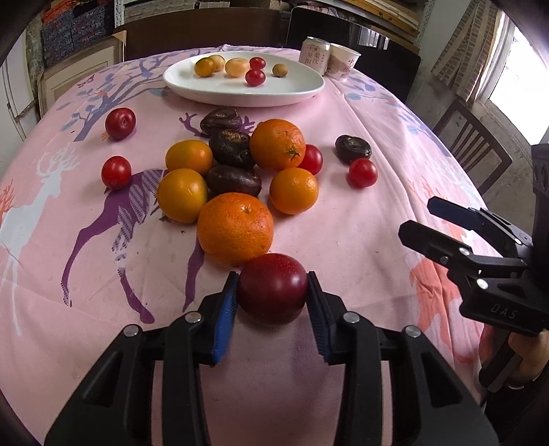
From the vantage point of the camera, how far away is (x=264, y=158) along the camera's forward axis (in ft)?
0.504

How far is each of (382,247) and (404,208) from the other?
0.067 meters

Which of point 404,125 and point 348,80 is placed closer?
point 404,125

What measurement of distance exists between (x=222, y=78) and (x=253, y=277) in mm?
336

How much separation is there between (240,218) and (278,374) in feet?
0.310

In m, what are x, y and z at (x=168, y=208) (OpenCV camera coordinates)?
(-0.068, -0.011, 0.128)

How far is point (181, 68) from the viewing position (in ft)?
0.866

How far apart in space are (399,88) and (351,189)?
1.490m

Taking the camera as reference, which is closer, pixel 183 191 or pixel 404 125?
pixel 183 191

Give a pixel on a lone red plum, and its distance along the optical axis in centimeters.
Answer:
[120, 122], 16.6 centimeters

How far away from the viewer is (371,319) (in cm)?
12.6

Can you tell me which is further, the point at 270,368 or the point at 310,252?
the point at 310,252

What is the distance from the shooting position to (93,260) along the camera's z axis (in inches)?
4.60

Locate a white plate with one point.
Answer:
(292, 89)

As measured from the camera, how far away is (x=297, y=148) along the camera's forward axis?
0.491 feet

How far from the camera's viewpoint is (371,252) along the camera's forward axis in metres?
0.158

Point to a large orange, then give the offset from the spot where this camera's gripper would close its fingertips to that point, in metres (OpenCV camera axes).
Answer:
[235,229], offset (-0.019, -0.033, -0.020)

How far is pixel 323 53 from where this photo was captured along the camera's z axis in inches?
12.70

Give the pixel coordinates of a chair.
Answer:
[472, 144]

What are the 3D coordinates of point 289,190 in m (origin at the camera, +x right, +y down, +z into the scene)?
(0.013, -0.025, 0.144)

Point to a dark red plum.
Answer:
(272, 287)

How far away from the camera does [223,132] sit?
0.167 m
